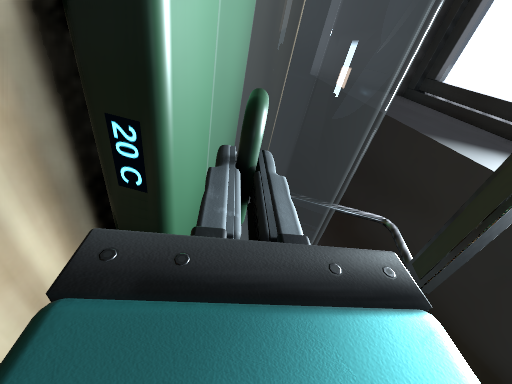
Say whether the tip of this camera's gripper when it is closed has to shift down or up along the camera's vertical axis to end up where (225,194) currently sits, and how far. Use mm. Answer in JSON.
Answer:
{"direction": "down", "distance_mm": 18}

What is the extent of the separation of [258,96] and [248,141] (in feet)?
0.081

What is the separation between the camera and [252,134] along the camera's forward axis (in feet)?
0.380

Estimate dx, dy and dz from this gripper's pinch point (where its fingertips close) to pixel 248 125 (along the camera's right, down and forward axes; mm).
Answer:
(5, -16, -38)

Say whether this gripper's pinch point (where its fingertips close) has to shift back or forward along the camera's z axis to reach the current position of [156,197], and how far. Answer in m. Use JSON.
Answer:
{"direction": "forward", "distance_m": 0.035}

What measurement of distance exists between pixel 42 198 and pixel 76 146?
43 mm

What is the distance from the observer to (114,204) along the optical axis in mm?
201

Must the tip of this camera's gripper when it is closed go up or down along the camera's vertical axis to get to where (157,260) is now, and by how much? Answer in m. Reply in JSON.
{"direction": "down", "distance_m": 0.035}

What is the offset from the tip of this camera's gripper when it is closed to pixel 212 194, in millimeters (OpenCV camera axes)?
(-10, 18, -54)

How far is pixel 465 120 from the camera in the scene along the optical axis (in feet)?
2.944

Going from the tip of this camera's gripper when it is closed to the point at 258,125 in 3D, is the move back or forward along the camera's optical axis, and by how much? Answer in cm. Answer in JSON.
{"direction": "back", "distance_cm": 3.8}

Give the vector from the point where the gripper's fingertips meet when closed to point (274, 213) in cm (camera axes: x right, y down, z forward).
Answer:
(1.7, 2.6, -5.6)

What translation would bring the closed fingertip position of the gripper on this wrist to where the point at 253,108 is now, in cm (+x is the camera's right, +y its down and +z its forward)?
(0.8, -2.5, -3.8)

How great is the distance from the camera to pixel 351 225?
873 millimetres

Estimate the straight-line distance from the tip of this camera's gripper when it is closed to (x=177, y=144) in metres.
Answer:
0.060

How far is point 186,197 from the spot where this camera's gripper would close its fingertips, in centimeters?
10.1

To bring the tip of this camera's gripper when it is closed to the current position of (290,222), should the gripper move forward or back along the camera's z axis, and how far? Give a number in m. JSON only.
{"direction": "back", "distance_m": 0.059}

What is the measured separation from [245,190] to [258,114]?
4.5 centimetres

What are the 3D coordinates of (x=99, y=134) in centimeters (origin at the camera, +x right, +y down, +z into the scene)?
(-11.2, -4.1, 16.2)

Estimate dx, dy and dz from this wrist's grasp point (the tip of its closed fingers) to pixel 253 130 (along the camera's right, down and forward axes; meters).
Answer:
(0.008, -0.014, -0.037)
